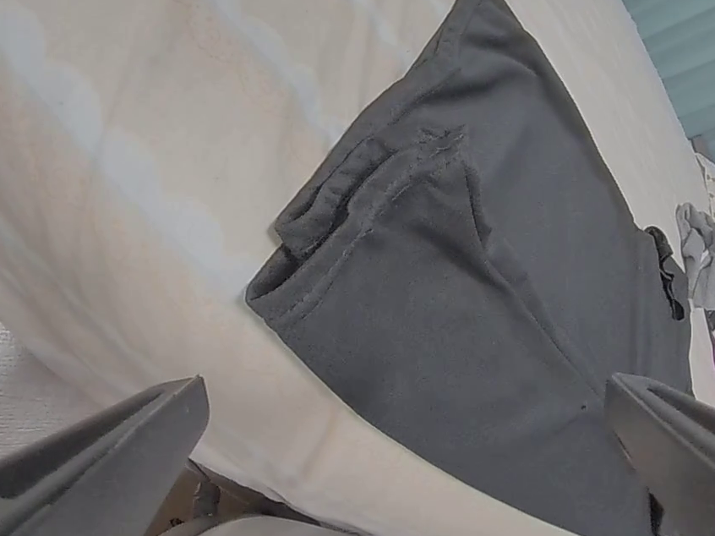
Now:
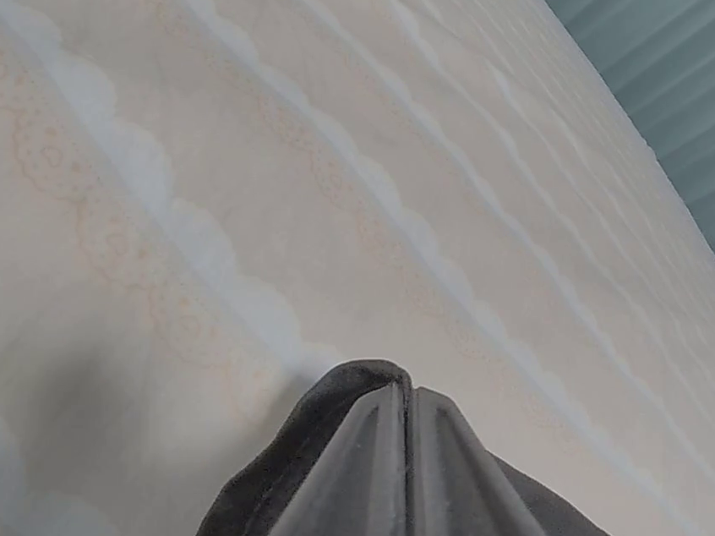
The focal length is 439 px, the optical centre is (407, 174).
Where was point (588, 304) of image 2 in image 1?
[568, 42]
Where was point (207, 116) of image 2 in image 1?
out of view
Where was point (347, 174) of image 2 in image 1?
out of view
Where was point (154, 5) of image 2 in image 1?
out of view
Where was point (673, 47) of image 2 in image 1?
out of view
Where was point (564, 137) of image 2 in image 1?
out of view
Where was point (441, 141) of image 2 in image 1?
out of view
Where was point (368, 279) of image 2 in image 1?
out of view
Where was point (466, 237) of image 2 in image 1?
out of view
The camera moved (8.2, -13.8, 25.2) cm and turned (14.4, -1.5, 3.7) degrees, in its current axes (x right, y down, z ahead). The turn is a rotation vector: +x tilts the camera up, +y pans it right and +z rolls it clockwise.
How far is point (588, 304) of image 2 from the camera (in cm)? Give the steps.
Same point in image 1: (568, 42)
Lens distortion: too large to triangulate
Estimated depth ≈ 29.2 cm
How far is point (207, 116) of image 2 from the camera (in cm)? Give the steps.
Same point in image 1: out of view, so can't triangulate
Estimated depth ≈ 14.5 cm
